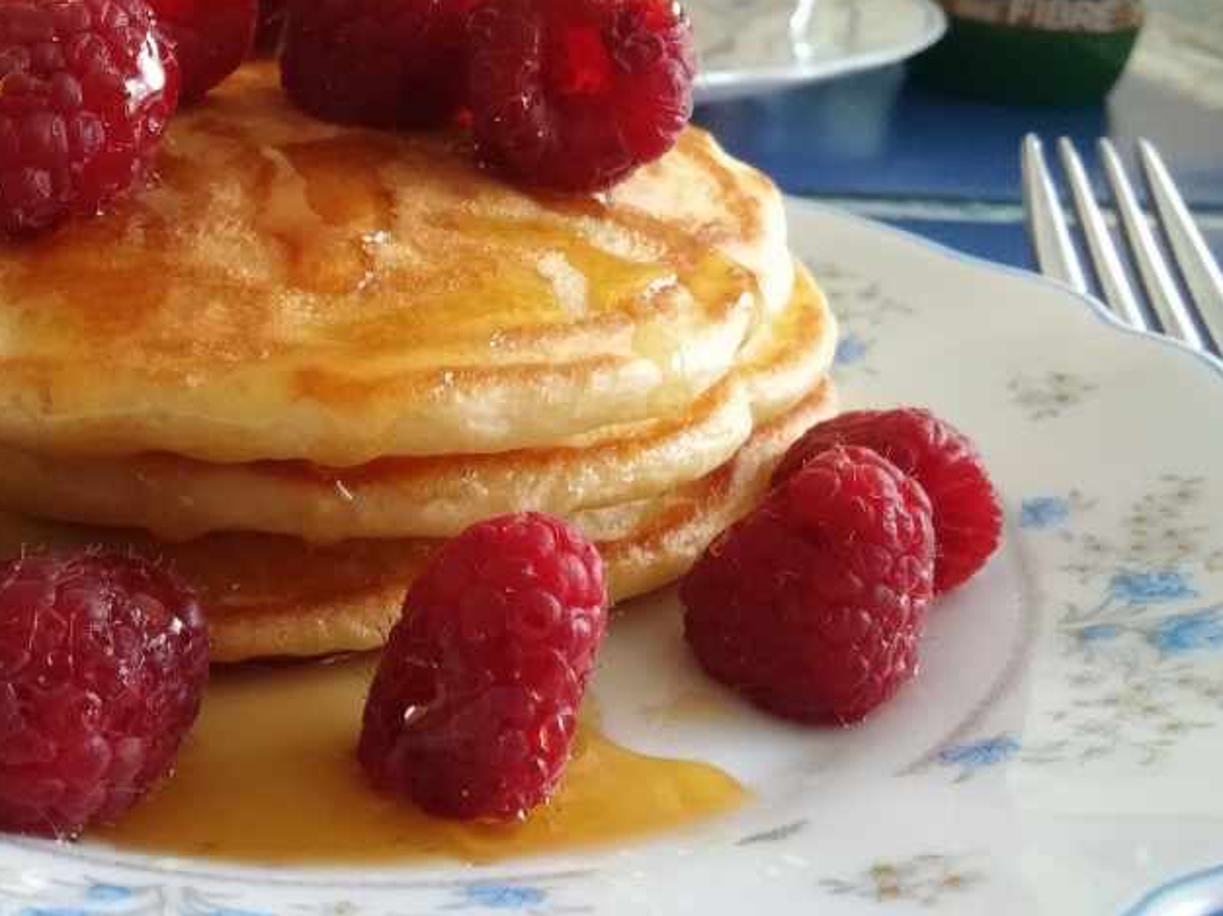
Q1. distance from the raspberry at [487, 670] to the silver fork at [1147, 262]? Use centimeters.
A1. ~14.4 centimeters

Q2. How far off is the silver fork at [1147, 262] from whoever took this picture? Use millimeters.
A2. ~337 millimeters

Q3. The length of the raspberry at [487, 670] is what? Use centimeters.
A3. ~2.4 centimeters

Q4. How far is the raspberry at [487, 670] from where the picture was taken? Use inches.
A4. ~8.8 inches

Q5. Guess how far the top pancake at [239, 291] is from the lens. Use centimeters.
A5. ~24.6 centimeters

